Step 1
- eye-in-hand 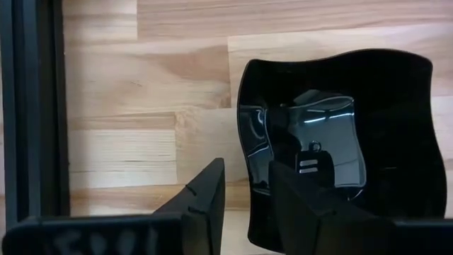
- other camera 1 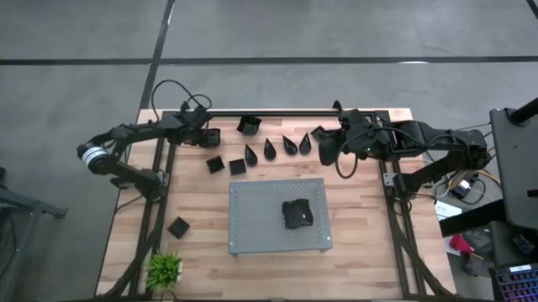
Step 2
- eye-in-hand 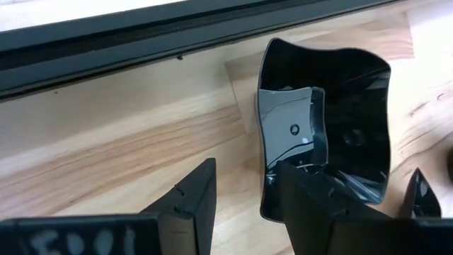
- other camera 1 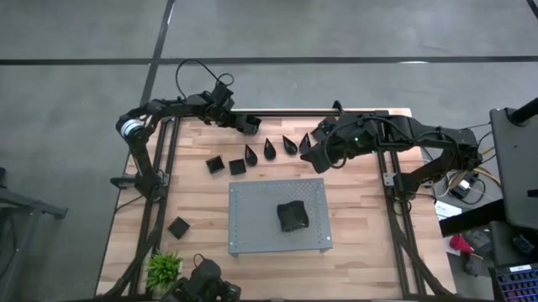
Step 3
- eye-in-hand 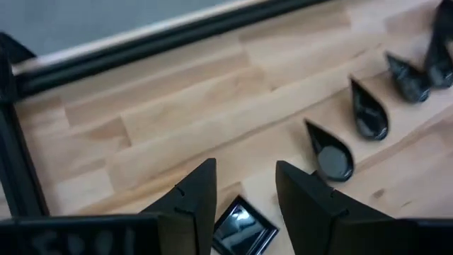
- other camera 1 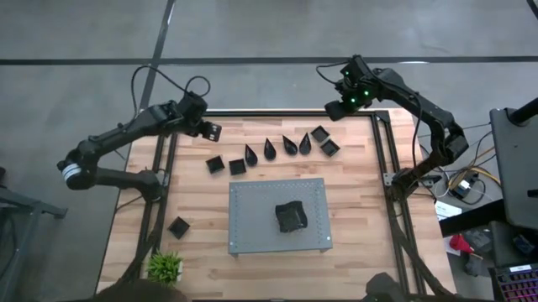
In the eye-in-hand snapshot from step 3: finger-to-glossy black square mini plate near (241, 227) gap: 0.172 m
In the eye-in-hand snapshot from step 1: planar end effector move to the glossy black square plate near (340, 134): 0.049 m right / 0.011 m up
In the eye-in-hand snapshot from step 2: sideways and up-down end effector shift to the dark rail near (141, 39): 0.049 m left / 0.058 m up
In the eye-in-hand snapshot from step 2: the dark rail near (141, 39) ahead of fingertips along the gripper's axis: 0.014 m
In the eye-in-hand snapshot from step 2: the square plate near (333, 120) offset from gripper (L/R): 0.056 m right
